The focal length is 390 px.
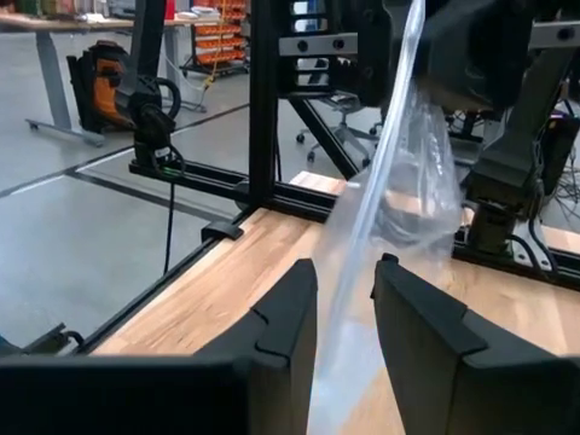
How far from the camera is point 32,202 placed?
206.4cm

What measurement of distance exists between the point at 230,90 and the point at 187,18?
84.4 cm

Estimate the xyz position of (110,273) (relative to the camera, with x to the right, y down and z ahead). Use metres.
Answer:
(-0.716, 0.224, 1.593)

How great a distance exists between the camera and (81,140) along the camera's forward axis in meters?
2.873

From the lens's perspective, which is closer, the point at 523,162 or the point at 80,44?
the point at 523,162

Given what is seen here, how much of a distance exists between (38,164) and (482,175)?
8.798 ft

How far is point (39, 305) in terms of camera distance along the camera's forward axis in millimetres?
1428

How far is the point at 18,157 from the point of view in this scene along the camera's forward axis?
2531 mm

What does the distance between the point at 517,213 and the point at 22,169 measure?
106.25 inches

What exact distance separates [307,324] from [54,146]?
315.2cm

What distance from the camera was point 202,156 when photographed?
2.721 m

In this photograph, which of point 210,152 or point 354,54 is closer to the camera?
point 354,54

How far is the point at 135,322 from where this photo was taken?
0.427 m

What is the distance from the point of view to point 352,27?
8.16 inches

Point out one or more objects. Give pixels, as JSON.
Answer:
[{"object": "clear bag", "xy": [372, 236]}]

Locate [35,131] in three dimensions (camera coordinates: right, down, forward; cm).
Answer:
(-190.7, -65.1, 299.2)

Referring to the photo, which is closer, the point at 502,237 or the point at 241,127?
the point at 502,237

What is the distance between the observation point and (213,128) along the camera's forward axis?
326.9 centimetres
